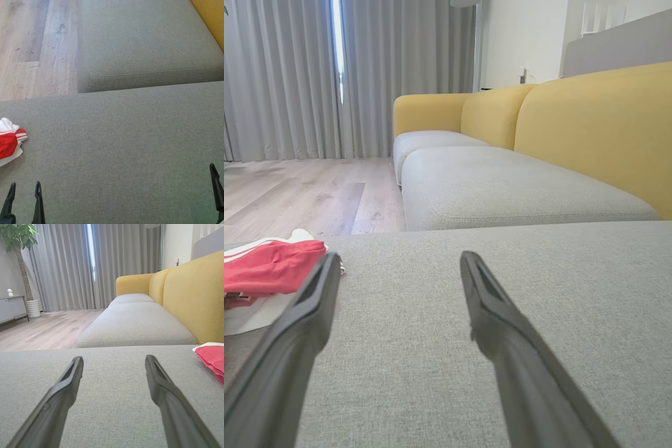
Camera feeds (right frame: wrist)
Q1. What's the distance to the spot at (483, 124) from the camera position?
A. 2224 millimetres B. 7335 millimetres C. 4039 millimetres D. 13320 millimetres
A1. A. 2224 millimetres

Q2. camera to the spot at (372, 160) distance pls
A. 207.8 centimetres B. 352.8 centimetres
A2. B. 352.8 centimetres

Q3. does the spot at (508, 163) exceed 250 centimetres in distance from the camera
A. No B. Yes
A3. A. No

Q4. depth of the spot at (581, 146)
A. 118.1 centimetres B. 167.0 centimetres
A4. A. 118.1 centimetres

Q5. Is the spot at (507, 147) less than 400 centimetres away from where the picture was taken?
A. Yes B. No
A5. A. Yes

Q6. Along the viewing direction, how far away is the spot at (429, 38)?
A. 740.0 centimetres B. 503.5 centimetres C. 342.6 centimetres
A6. C. 342.6 centimetres

